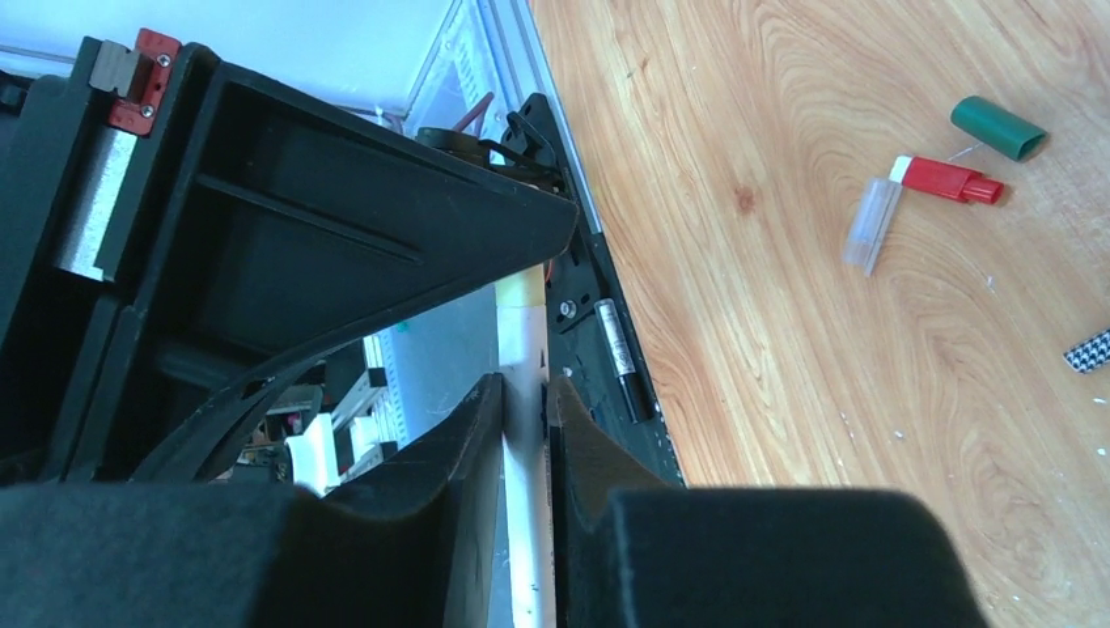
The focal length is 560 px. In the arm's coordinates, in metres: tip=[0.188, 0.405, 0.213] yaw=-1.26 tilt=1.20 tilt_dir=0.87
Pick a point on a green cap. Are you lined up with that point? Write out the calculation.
Green cap: at (988, 123)
Where the gripper would land if lowered vertically: (871, 364)
Error right in the image ~ 0.052 m
Error up in the image ~ 0.096 m
Image right, in the arm's axes = (cos(yaw), sin(yaw)) = (cos(-1.26), sin(-1.26)) = (0.306, -0.952)
Image up, in the arm's axes = (-sin(yaw), cos(yaw)) = (0.952, 0.306)
Move = error right * image right + error up * image up = 0.052 * (0.306, -0.952) + 0.096 * (0.952, 0.306) = (0.107, -0.020) m
New position = tip + move = (0.188, 0.405) + (0.107, -0.020) = (0.295, 0.385) m
Length of the move = sqrt(0.107**2 + (-0.020)**2) = 0.109 m
Lined up (within 0.02 m)? 0.109 >= 0.02, so no
